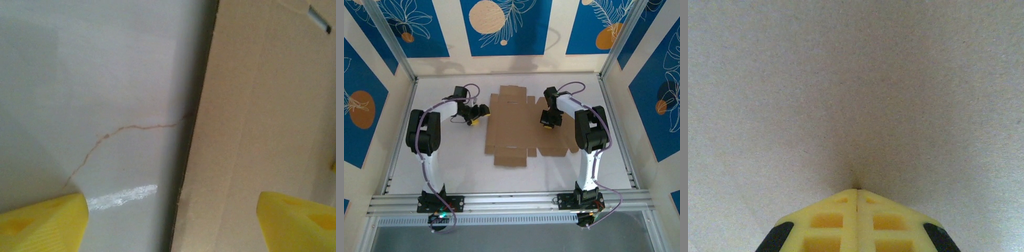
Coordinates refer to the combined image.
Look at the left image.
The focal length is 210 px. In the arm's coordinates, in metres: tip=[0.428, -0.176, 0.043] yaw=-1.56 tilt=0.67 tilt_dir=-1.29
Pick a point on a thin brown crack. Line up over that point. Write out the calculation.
Thin brown crack: pixel (106, 136)
Where the gripper would land: (146, 181)
Offset right in the image ≈ -0.019 m
Offset up in the image ≈ 0.030 m
Image right, in the arm's axes = (cos(yaw), sin(yaw)) = (cos(-1.56), sin(-1.56)) = (0.011, -1.000)
Image up, in the arm's axes = (-sin(yaw), cos(yaw)) = (1.000, 0.011)
Move = offset right × image right + offset up × image up = -0.019 × (0.011, -1.000) + 0.030 × (1.000, 0.011) = (0.030, 0.019) m
Goal = tip + move = (0.428, -0.176) + (0.030, 0.019) = (0.458, -0.157) m
Length of the move = √(0.030² + 0.019²) = 0.036 m
Lined up to begin with (within 0.02 m)? 0.036 ≥ 0.02, so no
